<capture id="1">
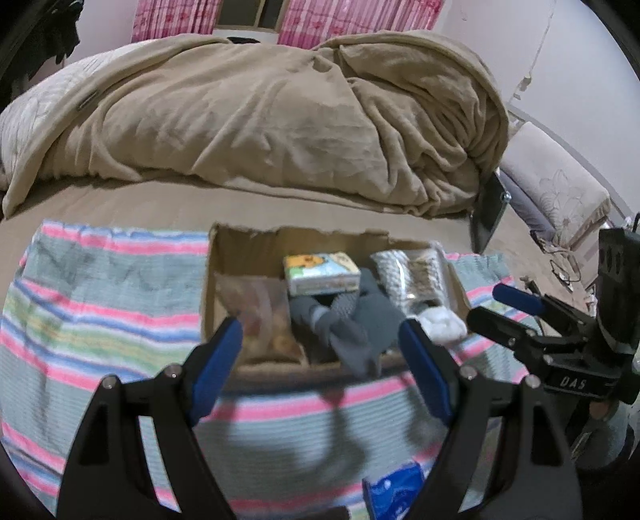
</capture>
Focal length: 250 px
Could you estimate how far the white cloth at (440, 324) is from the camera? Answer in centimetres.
About 20.7 centimeters
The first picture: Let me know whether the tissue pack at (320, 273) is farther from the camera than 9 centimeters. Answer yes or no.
Yes
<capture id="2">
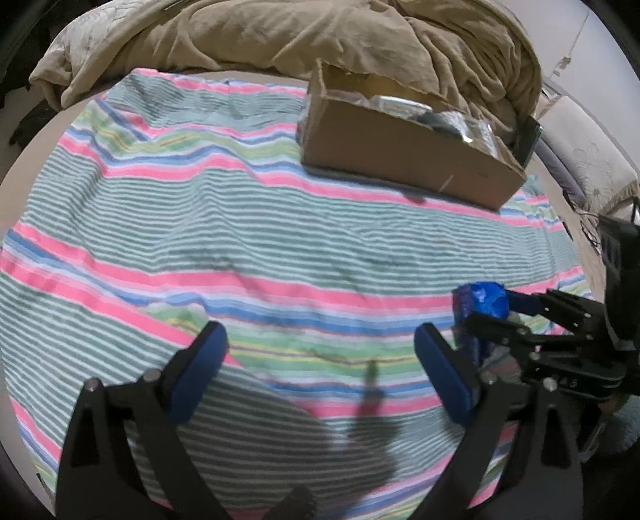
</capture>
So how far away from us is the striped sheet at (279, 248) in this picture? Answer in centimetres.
About 15.5 centimeters
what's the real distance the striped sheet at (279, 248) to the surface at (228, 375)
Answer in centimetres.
About 8.3 centimeters
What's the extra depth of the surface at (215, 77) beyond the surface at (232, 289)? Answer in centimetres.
About 18.2 centimeters
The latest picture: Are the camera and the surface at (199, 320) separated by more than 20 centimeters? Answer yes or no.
No
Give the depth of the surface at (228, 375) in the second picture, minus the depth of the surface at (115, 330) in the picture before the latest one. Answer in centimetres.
-6.1 centimeters
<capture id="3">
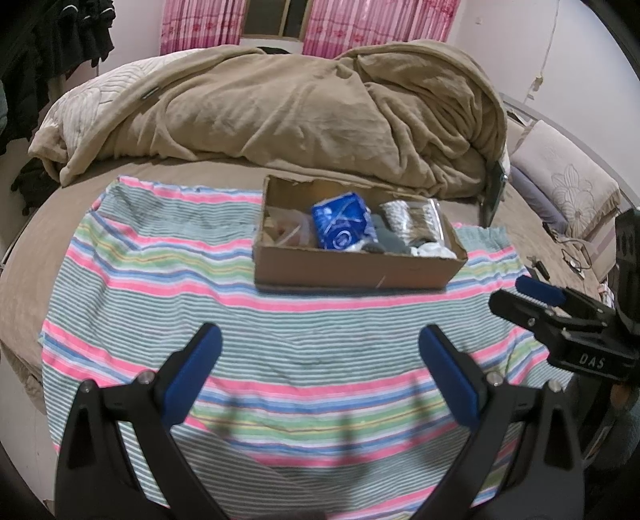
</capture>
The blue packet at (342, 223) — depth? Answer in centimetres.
About 25.6 centimeters
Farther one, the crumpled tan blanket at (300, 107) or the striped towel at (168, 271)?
The crumpled tan blanket
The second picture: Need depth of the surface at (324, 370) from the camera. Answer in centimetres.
About 14.4 centimeters
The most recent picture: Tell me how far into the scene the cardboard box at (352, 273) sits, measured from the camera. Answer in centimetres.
About 26.2 centimeters
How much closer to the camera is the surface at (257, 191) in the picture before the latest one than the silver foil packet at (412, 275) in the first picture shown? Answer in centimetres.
7.1 centimeters
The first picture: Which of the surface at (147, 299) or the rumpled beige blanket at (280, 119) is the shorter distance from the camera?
The surface at (147, 299)
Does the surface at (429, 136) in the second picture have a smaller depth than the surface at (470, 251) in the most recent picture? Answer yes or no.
Yes
